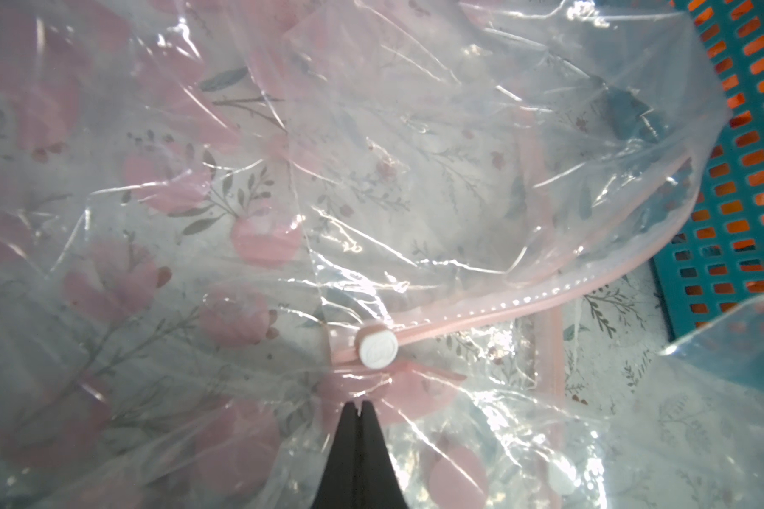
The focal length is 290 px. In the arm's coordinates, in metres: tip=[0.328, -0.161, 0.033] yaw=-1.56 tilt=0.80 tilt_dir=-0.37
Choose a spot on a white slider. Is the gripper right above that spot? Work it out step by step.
White slider: pixel (376, 346)
Where the gripper would land: (340, 404)
Offset right in the picture ≈ 0.011 m
Offset up in the picture ≈ 0.020 m
Picture right, in the arm's axes = (cos(yaw), sin(yaw)) = (cos(-1.56), sin(-1.56)) = (0.011, -1.000)
Picture up, in the arm's axes = (-sin(yaw), cos(yaw)) = (1.000, 0.011)
Move = offset right × picture right + offset up × picture up = 0.011 × (0.011, -1.000) + 0.020 × (1.000, 0.011) = (0.020, -0.011) m
New position = tip + move = (0.328, -0.161) + (0.020, -0.011) = (0.348, -0.172) m
Length of the move = √(0.020² + (-0.011)²) = 0.023 m
Lined up (within 0.02 m)? 0.023 ≥ 0.02, so no
